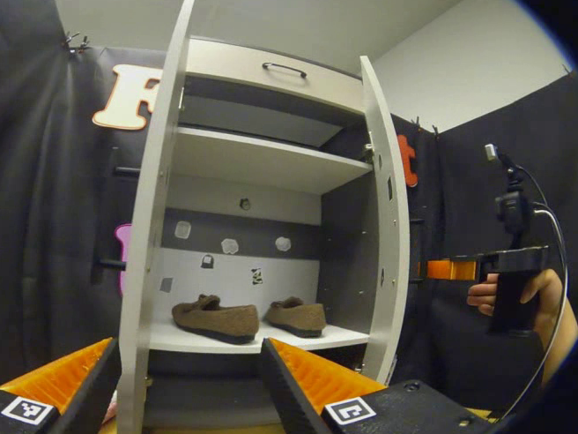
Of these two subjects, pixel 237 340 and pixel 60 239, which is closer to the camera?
pixel 237 340

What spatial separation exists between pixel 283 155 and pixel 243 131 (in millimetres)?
257

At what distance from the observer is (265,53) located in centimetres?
63.4

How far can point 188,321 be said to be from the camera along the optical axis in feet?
1.632

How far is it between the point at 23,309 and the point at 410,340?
1.262 m

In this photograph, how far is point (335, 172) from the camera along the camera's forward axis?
0.713 meters

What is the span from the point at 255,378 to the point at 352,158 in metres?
0.716

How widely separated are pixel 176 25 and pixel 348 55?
2166mm

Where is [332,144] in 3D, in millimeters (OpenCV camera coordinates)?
(147, -250, 851)

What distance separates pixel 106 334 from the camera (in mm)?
612

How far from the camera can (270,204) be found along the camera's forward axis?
80.4 cm

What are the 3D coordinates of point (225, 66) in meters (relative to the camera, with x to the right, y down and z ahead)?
(-0.119, -0.400, 0.565)

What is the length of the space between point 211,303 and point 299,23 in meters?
2.095

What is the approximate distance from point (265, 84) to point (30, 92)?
0.660 meters

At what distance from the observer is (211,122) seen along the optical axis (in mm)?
739

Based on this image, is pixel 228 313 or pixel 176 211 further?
pixel 176 211

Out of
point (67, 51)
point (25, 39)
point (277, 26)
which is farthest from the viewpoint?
point (277, 26)

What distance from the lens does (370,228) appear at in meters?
0.656

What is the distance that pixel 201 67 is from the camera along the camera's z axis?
21.16 inches

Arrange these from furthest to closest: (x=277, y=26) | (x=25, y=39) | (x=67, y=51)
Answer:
(x=277, y=26) → (x=67, y=51) → (x=25, y=39)

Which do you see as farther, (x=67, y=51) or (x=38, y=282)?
(x=67, y=51)

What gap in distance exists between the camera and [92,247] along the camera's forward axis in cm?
63.5

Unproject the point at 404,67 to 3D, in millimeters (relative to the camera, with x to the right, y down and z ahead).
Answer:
(984, -1197, 1707)
